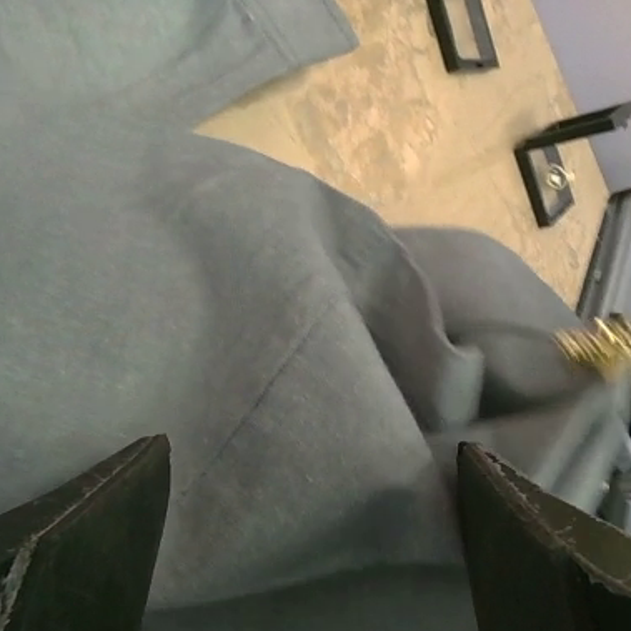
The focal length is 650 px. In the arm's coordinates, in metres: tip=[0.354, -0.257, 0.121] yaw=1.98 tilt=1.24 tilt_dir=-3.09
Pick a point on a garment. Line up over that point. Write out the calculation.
Garment: at (54, 277)
Where the gripper would land: (232, 458)
Offset right in the picture ≈ -0.032 m
Offset up in the picture ≈ 0.053 m
Picture right, in the arm's axes = (cos(yaw), sin(yaw)) = (cos(1.98), sin(1.98)) = (-0.398, 0.917)
Picture up, in the arm's axes = (-sin(yaw), cos(yaw)) = (-0.917, -0.398)
Move = offset right × picture right + offset up × picture up = -0.032 × (-0.398, 0.917) + 0.053 × (-0.917, -0.398) = (-0.036, -0.050) m
New position = tip + move = (0.354, -0.257) + (-0.036, -0.050) = (0.318, -0.307) m
Length of the move = √((-0.036)² + (-0.050)²) = 0.062 m
Already lined up (within 0.02 m)? 0.062 ≥ 0.02, so no
